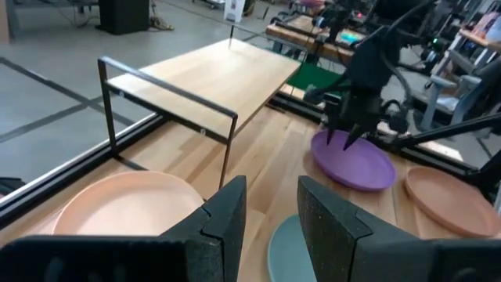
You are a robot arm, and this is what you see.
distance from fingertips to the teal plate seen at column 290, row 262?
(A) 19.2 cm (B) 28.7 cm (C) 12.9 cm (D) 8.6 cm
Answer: B
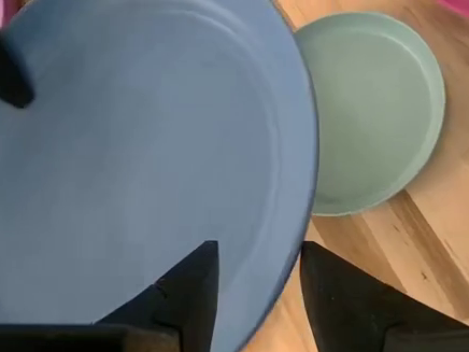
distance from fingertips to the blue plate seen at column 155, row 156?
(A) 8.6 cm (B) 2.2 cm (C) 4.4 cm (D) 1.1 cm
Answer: A
